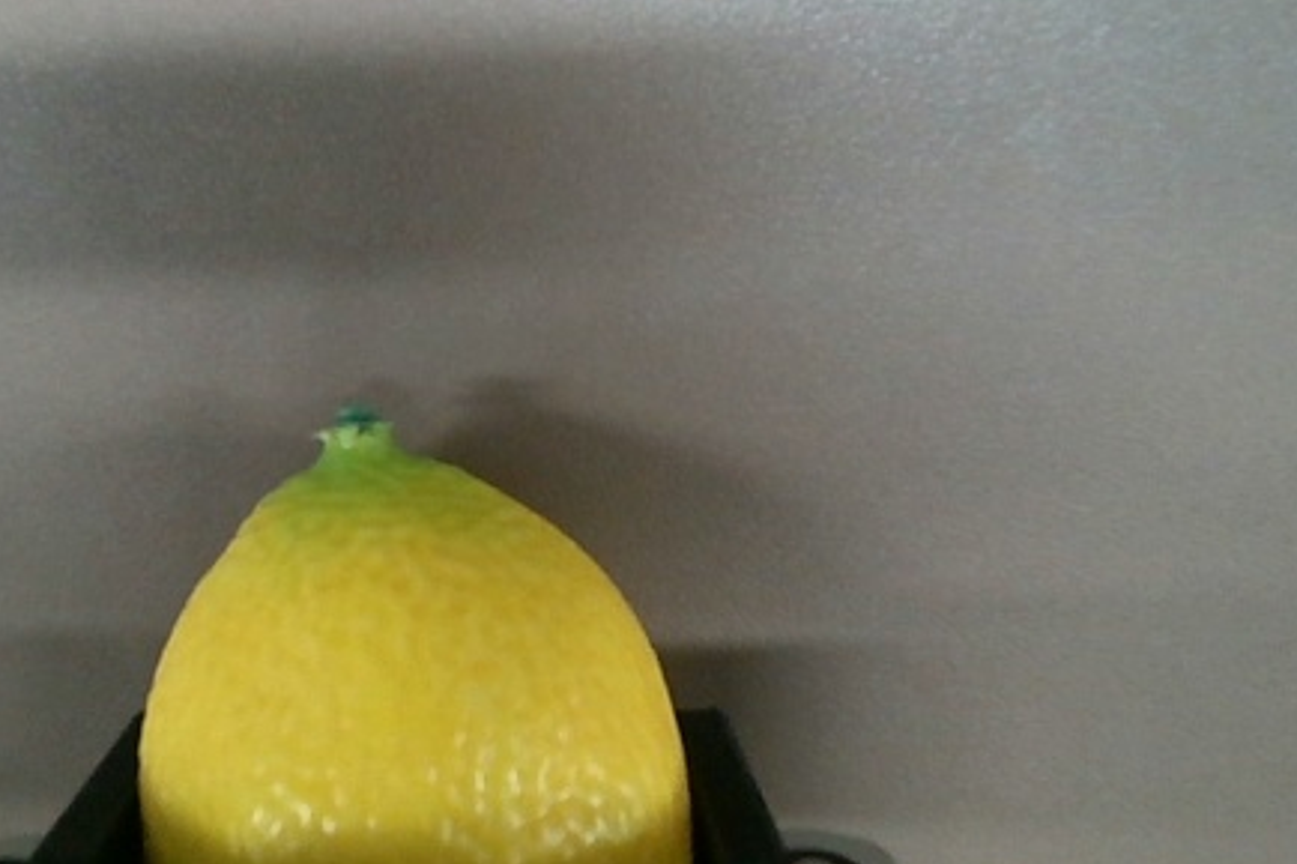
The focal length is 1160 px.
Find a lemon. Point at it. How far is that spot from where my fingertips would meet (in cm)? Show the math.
Where the fingertips would meet: pixel (433, 751), depth ≈ 16.4 cm
Lemon: pixel (413, 781), depth ≈ 10.9 cm
Ahead = object depth - fingertip depth = 10.9 - 16.4 = -5.5 cm
Right of the fingertips ≈ 0.2 cm
Down from the fingertips ≈ -1.7 cm
Distance = √(ahead² + right² + down²) = √((-5.5)² + 0.2² + (-1.7)²) = 5.8 cm
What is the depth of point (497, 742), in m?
0.112
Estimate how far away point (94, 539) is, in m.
0.160
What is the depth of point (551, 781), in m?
0.112
